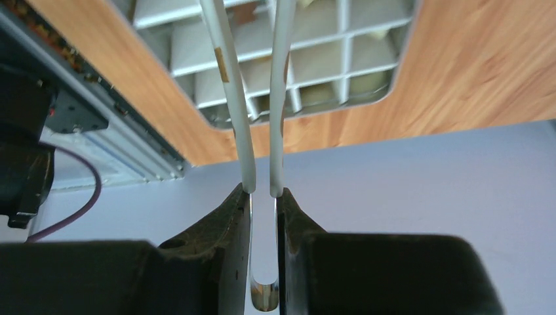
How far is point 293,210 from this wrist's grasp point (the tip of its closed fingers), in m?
0.047

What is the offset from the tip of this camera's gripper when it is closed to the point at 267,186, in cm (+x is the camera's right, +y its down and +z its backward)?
(-0.9, 3.9, -37.3)

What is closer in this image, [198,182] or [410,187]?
[410,187]

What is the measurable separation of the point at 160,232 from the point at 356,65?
1.484ft

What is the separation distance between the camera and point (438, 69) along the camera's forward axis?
0.325 m

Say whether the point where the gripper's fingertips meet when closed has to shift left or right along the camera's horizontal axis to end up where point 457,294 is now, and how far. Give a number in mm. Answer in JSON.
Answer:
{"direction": "right", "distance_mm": 25}

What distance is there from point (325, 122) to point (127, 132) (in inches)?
11.05

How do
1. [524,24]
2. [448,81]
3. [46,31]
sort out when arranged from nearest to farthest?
[46,31], [524,24], [448,81]

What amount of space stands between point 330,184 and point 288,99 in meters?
0.279

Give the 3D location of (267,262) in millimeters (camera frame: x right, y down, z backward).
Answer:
(-14, 180, -474)

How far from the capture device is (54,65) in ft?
0.898

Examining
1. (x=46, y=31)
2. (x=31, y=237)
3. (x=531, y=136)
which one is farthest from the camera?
(x=531, y=136)

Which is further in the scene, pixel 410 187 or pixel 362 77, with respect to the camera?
pixel 410 187

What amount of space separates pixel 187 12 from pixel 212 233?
0.145 meters

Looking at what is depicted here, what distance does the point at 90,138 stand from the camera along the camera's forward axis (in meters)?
0.394

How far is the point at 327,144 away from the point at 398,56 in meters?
0.264

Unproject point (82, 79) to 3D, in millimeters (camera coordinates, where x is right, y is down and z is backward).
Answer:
(-211, -83, -305)

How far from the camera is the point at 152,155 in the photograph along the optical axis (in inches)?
18.13

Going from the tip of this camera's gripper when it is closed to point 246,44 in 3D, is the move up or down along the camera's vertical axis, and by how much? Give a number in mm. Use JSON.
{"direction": "up", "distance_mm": 100}

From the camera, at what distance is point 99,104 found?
33.2 centimetres

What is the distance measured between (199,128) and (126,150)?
136 millimetres

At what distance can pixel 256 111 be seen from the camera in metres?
0.281

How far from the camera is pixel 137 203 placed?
0.545m

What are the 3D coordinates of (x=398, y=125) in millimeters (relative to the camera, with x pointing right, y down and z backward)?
(193, -48, -440)

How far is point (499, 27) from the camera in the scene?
27.7 cm

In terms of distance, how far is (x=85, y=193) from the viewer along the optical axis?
56.1cm

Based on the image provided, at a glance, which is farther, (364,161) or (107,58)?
(364,161)
